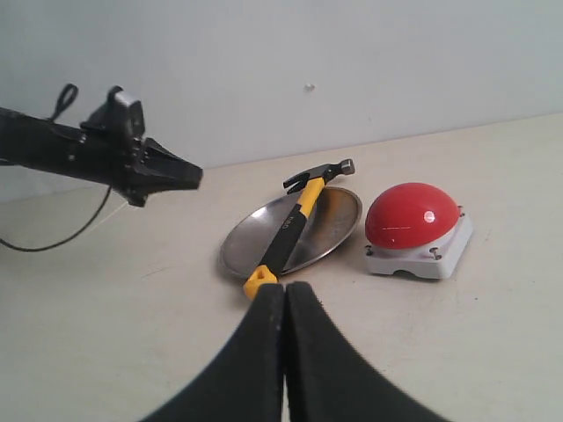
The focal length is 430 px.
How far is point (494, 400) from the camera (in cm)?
29.6
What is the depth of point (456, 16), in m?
0.590
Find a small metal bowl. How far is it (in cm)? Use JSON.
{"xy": [335, 217], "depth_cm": 58.1}
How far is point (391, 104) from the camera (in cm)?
70.9
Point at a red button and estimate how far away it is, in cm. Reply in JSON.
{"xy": [411, 214], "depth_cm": 41.0}
